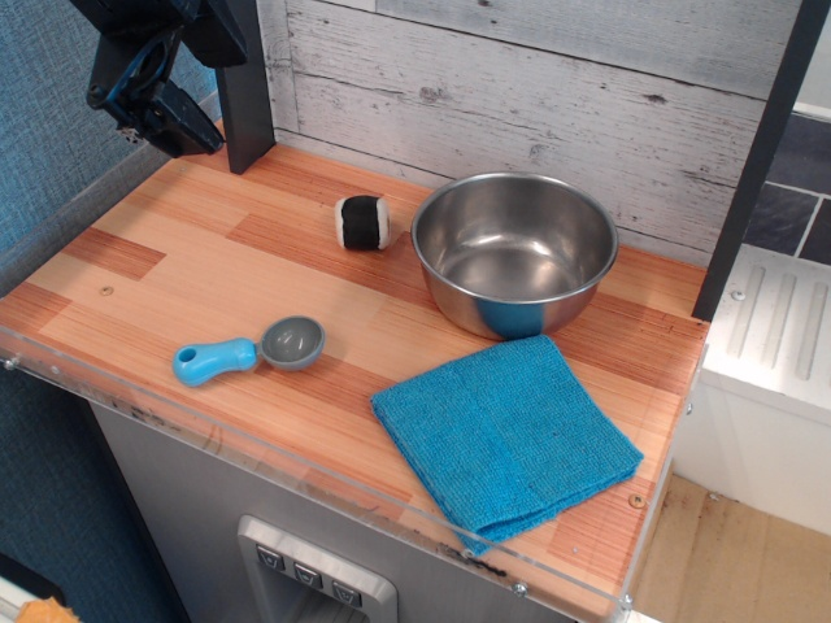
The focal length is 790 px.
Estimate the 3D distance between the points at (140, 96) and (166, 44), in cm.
3.5
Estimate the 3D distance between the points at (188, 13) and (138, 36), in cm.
2.5
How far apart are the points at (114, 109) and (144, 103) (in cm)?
1.3
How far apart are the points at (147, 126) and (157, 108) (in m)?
0.009
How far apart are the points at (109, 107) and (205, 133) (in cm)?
4.7
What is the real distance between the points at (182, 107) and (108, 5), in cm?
4.8
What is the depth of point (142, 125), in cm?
33.3
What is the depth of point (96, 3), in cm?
31.5
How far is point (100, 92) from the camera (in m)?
0.317
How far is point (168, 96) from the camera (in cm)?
33.4
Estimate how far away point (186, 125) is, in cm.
34.6
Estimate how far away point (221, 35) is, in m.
0.381
